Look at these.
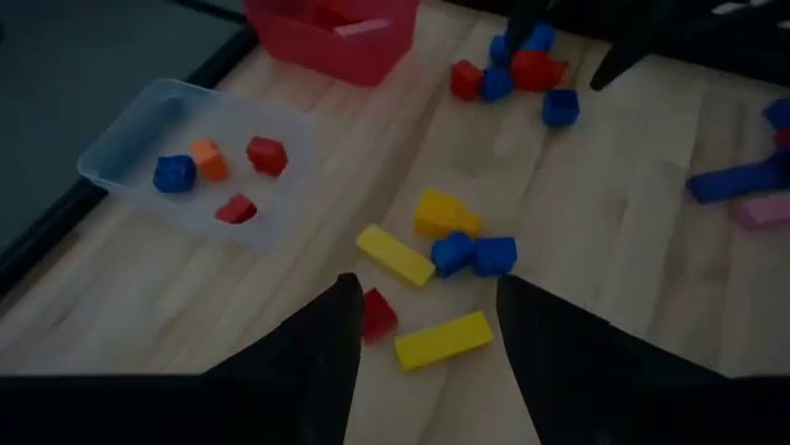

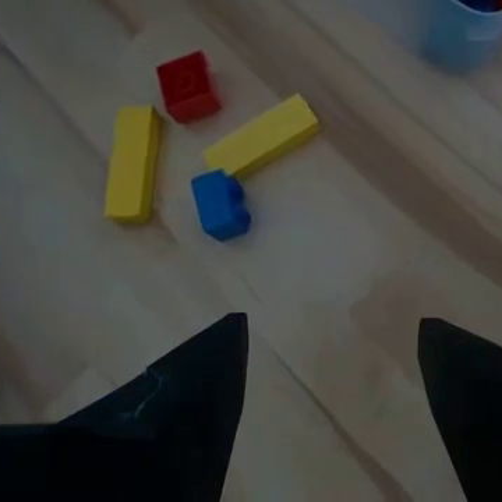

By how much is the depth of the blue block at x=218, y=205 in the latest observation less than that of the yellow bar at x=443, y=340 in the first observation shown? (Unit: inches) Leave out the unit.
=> 2.3
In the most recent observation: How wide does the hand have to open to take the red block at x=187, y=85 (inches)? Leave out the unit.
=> 1.3
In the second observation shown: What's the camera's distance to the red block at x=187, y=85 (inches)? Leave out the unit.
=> 11.1
